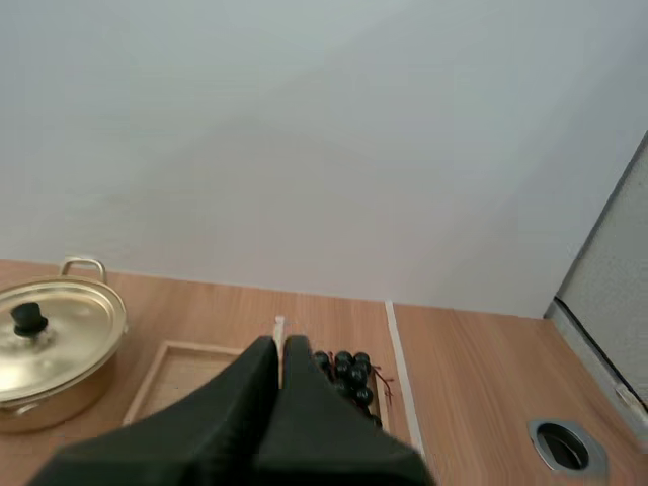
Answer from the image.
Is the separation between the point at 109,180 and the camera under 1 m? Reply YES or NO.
YES

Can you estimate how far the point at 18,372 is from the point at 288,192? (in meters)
0.335 m

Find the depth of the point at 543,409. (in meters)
0.476 m

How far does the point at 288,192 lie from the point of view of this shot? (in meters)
0.520 m

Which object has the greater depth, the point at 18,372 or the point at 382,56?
The point at 382,56

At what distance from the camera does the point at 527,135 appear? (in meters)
0.484 m

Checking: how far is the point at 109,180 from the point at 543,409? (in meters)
0.617 m

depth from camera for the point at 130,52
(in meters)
0.428 m

